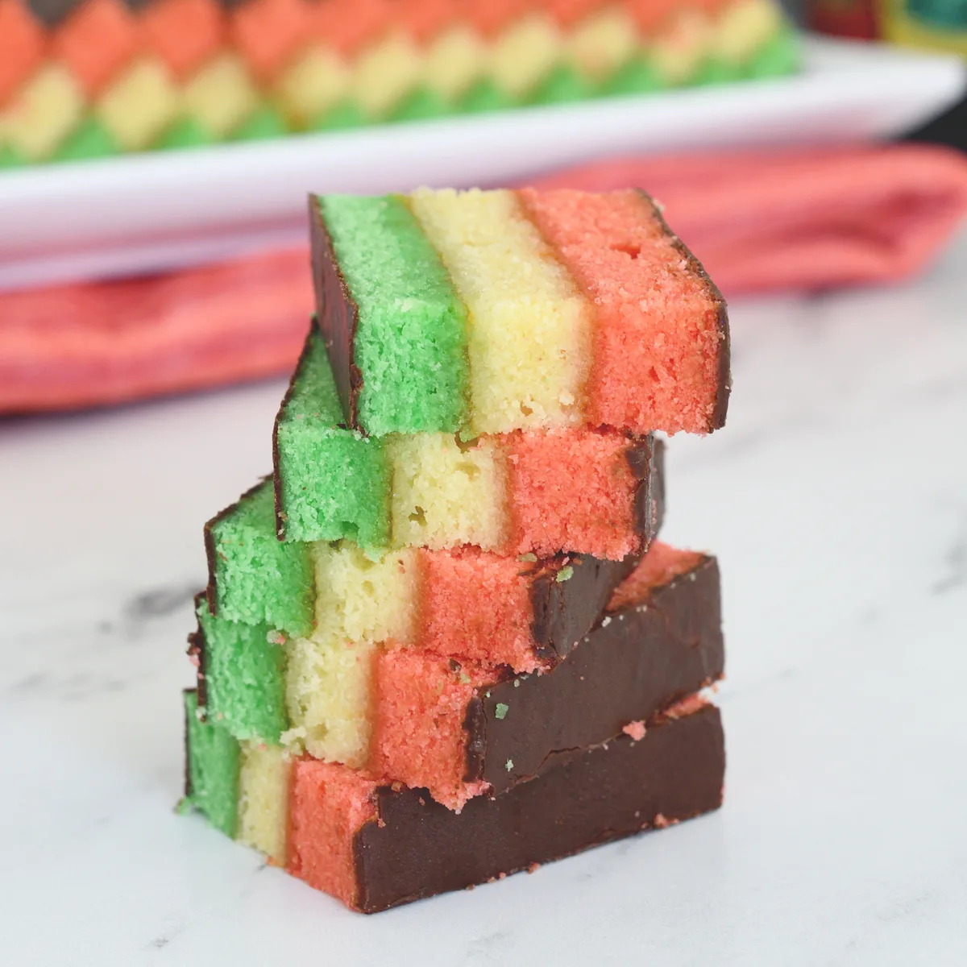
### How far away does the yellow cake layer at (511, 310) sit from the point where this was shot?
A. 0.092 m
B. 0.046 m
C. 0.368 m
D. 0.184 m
D. 0.184 m

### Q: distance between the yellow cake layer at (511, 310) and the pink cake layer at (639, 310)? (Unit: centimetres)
1.0 cm

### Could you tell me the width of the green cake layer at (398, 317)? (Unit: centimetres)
1.1 cm

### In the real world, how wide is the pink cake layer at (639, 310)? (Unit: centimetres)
1.0 cm

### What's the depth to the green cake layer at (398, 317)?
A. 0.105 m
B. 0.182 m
B. 0.182 m

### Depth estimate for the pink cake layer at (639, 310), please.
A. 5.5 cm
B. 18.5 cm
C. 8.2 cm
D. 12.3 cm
B. 18.5 cm

